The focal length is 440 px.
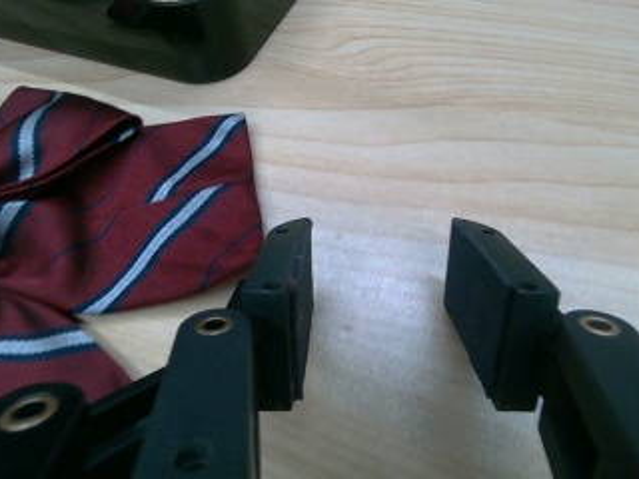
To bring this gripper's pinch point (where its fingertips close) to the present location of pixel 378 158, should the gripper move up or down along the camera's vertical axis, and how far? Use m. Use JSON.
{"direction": "up", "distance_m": 0.032}

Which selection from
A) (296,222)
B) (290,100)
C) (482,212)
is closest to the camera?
(296,222)

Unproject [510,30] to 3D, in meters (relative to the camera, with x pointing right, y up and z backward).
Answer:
(0.073, 0.080, -0.162)

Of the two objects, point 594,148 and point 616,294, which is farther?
point 594,148

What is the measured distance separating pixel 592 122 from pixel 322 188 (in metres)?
0.091

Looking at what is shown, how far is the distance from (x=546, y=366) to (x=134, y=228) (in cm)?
10.4

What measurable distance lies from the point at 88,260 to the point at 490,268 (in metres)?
0.100

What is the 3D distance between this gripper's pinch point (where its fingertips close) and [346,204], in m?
0.024

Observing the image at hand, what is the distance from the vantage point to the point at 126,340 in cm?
11.1

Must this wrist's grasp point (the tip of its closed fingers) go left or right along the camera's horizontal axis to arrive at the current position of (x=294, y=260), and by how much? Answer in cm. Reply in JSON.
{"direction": "left", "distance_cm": 2.0}

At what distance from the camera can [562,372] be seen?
6.1cm

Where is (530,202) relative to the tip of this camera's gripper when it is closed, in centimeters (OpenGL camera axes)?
(4.6, 1.7, -1.1)

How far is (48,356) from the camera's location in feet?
0.343

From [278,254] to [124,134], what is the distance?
0.078m

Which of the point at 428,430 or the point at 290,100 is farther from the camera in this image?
the point at 290,100

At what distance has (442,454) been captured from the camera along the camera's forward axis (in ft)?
0.305

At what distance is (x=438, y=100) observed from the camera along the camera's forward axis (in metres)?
0.146

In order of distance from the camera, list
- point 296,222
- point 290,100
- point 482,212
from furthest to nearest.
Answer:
1. point 290,100
2. point 482,212
3. point 296,222

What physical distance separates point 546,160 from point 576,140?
0.014m

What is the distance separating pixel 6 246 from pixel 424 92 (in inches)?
5.23

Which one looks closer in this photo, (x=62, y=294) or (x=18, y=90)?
(x=62, y=294)

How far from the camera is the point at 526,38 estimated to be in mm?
159

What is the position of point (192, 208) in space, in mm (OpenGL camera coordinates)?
(-35, 9, -122)

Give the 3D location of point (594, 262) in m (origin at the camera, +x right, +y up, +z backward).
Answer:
(0.074, -0.006, -0.112)

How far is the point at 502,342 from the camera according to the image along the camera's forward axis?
0.230 ft

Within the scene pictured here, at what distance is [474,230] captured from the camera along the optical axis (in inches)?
3.45

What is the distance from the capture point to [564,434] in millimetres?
61
